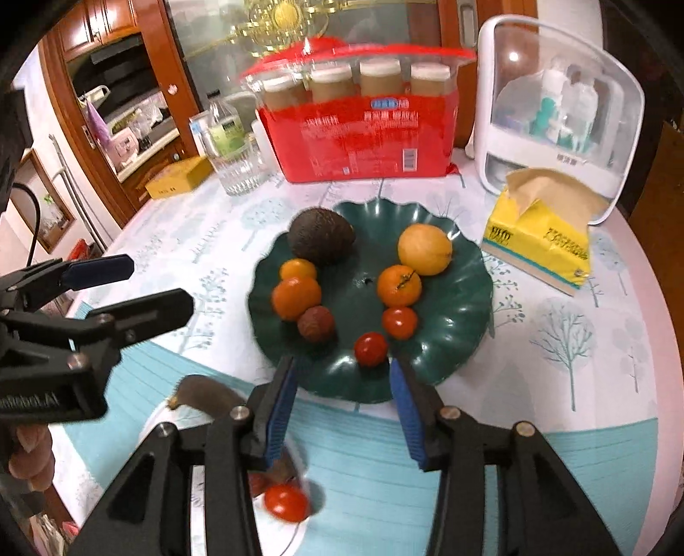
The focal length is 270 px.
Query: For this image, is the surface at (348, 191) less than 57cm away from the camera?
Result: Yep.
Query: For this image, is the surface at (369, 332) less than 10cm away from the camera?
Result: Nope.
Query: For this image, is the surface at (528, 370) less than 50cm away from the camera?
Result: Yep.
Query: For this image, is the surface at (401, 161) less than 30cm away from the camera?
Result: Nope.
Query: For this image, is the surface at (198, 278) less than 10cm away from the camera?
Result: Nope.
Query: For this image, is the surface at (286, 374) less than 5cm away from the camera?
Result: Nope.
